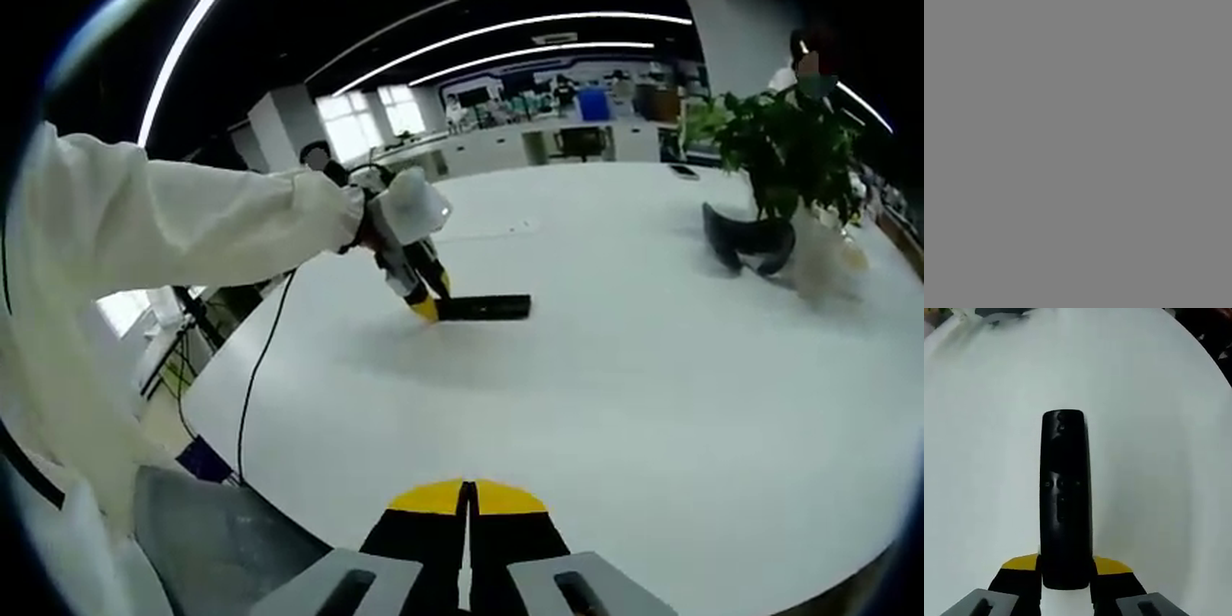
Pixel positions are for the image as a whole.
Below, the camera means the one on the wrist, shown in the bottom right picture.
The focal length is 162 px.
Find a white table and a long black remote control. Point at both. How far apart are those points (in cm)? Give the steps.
White table: at (969, 432), depth ≈ 16.0 cm
Long black remote control: at (1064, 501), depth ≈ 11.5 cm
Gap across the image ≈ 13.3 cm
Depth gap = 16.0 − 11.5 = 4.5 cm
Total distance = √(gap across the image² + depth gap²) = √(13.3² + 4.5²) = 14.0 cm
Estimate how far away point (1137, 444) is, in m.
0.147
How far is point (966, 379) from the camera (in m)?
0.181
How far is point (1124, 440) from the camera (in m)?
0.148
